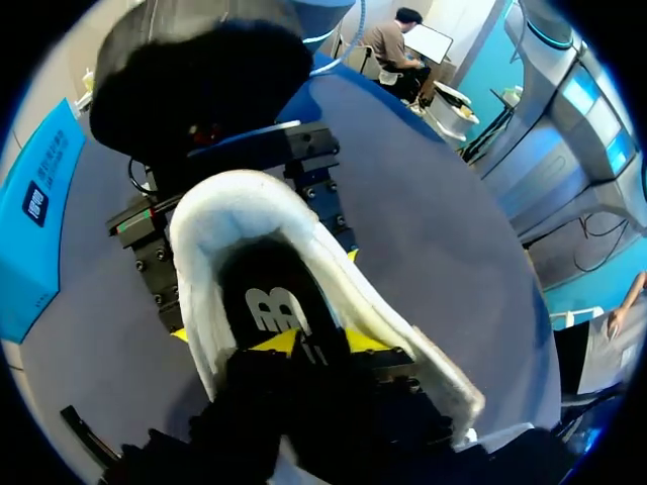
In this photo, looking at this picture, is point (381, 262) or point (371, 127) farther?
point (371, 127)

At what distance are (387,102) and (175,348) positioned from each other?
0.47 meters

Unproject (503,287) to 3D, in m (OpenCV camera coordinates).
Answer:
(0.247, 0.055, 0.208)

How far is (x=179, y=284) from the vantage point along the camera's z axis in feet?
0.22

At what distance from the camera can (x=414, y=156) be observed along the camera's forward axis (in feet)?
0.87

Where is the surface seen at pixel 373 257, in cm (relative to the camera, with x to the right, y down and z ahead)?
(4.7, 0.9, 18.9)

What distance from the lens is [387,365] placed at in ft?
0.23

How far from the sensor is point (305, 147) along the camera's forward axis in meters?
0.10

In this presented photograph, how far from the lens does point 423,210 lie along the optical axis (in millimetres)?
225

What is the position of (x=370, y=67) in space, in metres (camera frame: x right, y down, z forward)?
(0.382, -1.416, 1.204)

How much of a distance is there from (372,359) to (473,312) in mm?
188

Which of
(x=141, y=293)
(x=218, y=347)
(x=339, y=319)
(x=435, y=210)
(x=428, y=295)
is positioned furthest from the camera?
(x=435, y=210)

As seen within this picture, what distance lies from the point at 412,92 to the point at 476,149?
1.44 metres

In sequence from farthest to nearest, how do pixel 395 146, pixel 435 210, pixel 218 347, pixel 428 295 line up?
1. pixel 395 146
2. pixel 435 210
3. pixel 428 295
4. pixel 218 347

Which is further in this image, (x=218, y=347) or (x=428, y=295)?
(x=428, y=295)

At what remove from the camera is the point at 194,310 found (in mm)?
70

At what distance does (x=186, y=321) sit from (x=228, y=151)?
0.07 m

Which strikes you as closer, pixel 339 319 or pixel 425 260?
pixel 339 319

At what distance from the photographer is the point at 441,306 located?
18.2 centimetres

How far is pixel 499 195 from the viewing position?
0.47m

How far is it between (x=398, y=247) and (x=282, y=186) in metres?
0.16

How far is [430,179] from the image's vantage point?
25.1 cm

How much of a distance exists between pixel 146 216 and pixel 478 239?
1.079ft
